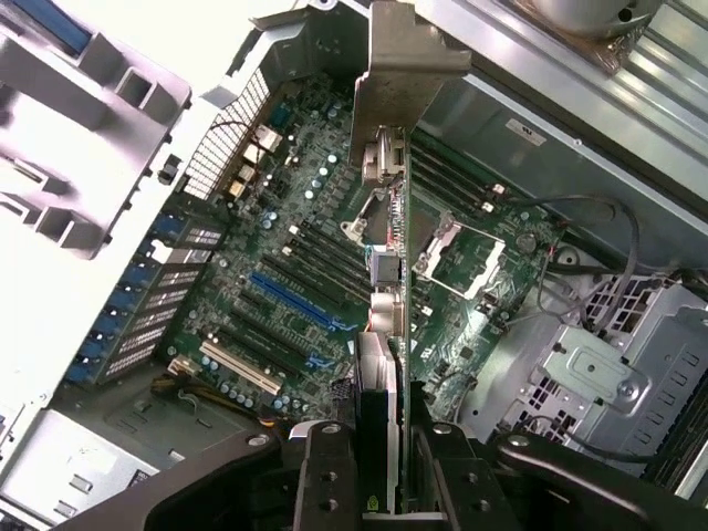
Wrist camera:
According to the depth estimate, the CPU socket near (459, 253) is 17 inches from the camera.
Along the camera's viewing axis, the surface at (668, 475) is 14 inches out.
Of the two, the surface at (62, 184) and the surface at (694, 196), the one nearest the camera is the surface at (694, 196).
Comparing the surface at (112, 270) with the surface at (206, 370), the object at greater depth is the surface at (206, 370).
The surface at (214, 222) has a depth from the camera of 15 inches.
